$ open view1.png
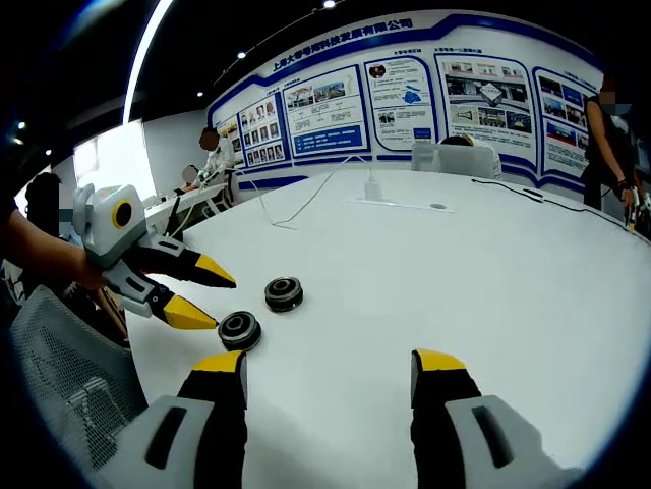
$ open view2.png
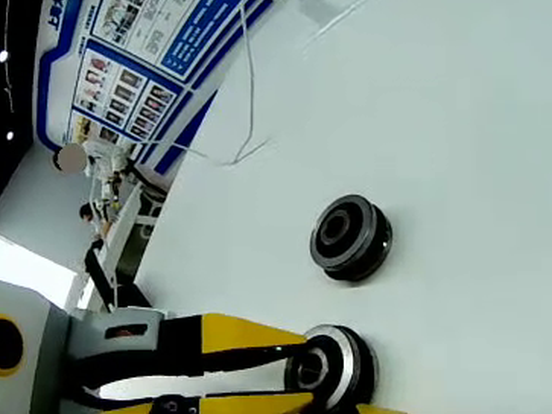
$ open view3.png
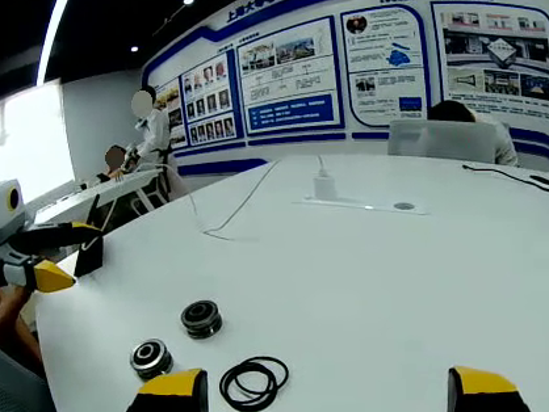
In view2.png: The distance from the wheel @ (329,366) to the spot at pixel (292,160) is 0.204 m.
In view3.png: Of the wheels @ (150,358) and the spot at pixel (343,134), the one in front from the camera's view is the wheels @ (150,358).
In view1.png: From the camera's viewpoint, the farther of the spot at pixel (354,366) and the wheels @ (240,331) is the wheels @ (240,331).
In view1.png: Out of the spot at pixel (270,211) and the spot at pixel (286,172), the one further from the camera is the spot at pixel (286,172).
